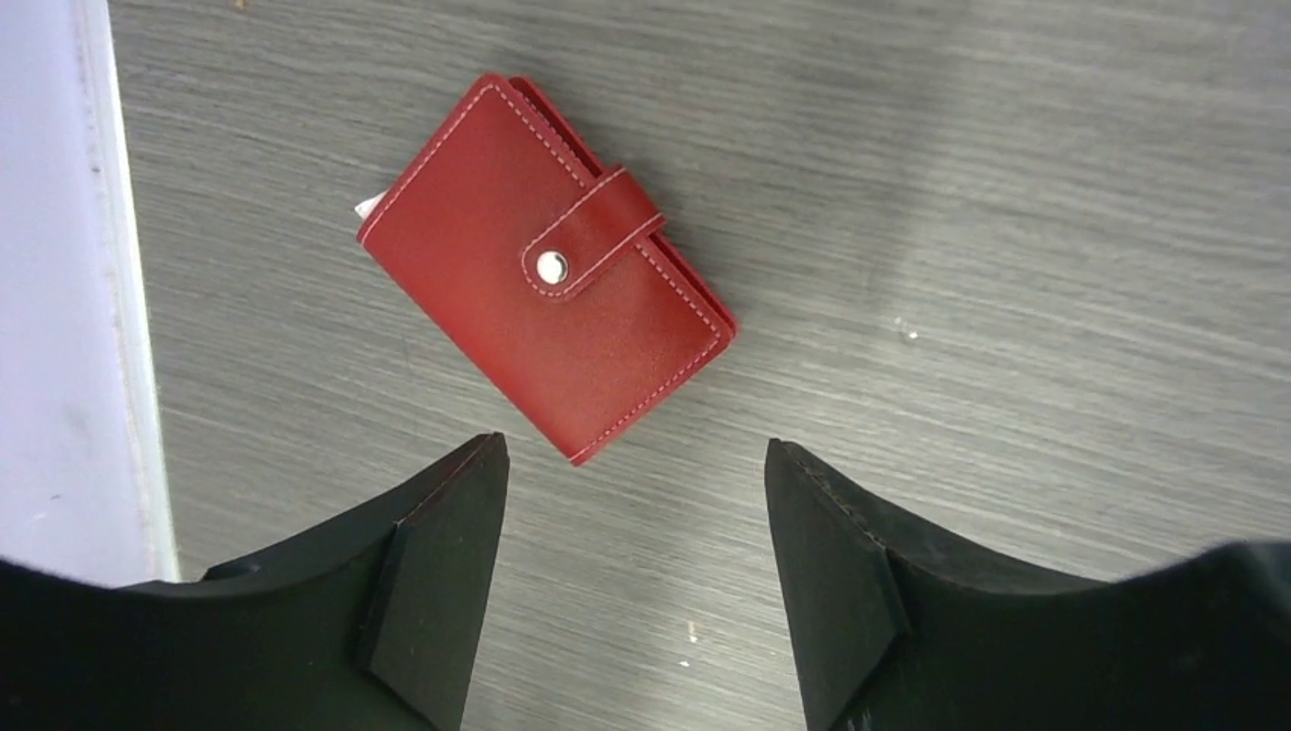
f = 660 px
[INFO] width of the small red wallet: 10 centimeters
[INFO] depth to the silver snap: 19 centimeters
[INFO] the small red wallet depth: 20 centimeters
